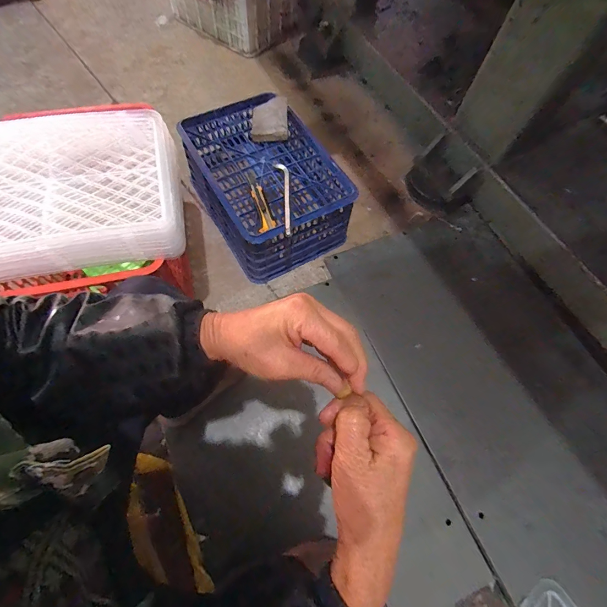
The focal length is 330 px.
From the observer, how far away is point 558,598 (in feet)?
2.168

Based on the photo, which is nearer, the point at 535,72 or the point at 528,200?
the point at 535,72

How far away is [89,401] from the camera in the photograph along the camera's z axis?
11.60 inches

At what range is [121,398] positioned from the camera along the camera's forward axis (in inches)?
11.53

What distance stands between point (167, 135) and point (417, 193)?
757 millimetres

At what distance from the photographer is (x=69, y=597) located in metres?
0.218

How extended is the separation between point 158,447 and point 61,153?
2.073ft

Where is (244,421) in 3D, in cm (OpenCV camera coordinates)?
(-13.7, 27.2, 77.7)

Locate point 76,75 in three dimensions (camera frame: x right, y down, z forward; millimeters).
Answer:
(-862, -865, 1221)

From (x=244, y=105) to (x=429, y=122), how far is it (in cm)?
60.3

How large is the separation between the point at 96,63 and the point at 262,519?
1608 mm

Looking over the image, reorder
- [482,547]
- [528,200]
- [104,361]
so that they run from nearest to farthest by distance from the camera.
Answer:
[104,361]
[482,547]
[528,200]

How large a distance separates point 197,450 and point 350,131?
114.0 cm

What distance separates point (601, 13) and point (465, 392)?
784 millimetres

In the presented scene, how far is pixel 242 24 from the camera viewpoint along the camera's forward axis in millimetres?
1257

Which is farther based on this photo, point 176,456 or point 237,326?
point 176,456

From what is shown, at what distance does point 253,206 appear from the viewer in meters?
0.805

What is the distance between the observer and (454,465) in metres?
0.758

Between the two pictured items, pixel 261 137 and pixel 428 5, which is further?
pixel 428 5

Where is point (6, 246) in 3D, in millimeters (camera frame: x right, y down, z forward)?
(-480, -93, 526)

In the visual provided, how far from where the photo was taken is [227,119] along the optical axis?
3.140 feet

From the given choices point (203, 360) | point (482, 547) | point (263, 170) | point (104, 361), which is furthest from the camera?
point (263, 170)

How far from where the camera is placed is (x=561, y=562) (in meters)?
0.682
